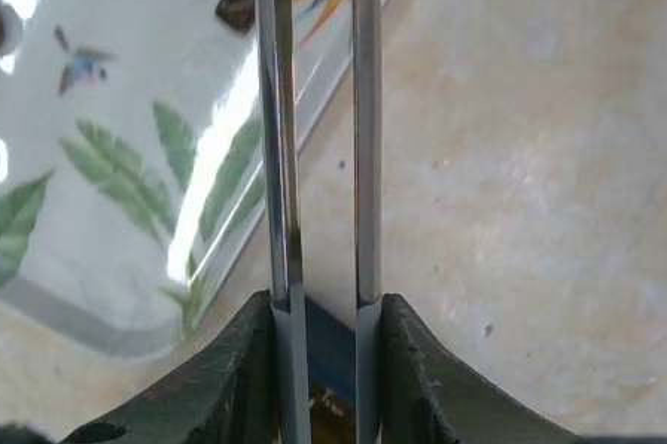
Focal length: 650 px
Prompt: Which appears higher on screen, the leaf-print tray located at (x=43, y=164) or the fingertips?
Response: the leaf-print tray located at (x=43, y=164)

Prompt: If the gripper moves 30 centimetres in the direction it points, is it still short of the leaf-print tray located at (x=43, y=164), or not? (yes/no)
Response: no

